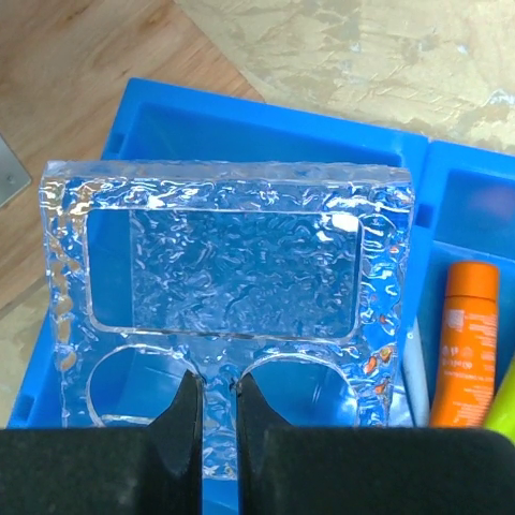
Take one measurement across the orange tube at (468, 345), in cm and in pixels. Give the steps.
Real size ≈ 2.9 cm
Edge pixels: (441, 342), (494, 348)
Size in pixels = √((494 − 441)² + (348 − 342)²) = 53 px
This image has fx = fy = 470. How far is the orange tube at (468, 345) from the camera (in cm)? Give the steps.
Depth = focal length × real size / size in pixels = 470 × 2.9 / 53 = 25.7 cm
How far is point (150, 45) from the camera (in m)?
0.36
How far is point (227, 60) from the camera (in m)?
0.35
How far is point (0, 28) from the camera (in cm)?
38.0
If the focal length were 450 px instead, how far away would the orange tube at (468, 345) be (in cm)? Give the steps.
Depth = focal length × real size / size in pixels = 450 × 2.9 / 53 = 24.6 cm
